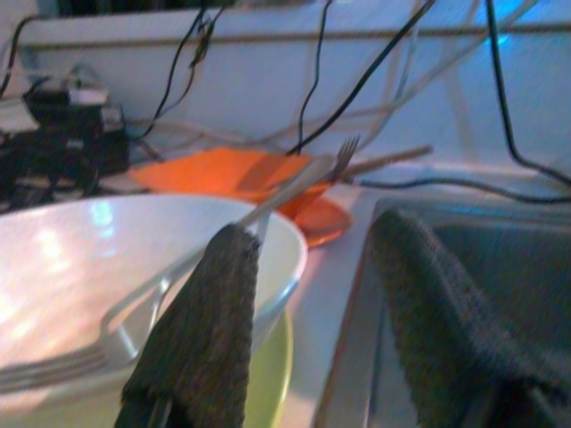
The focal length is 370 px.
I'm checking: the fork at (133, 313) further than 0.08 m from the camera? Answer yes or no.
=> yes
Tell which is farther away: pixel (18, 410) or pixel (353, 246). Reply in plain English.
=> Pixel (353, 246) is more distant.
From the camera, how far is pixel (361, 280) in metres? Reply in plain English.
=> Approximately 0.277 m.
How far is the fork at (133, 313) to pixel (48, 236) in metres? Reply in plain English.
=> roughly 0.065 m
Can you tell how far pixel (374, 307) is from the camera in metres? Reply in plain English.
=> Around 0.244 m.
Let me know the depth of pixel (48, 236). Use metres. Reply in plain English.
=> It's roughly 0.191 m from the lens.
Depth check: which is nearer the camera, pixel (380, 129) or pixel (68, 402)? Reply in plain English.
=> Pixel (68, 402) is closer.
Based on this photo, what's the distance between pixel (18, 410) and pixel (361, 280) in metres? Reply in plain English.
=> I get 0.229 m.
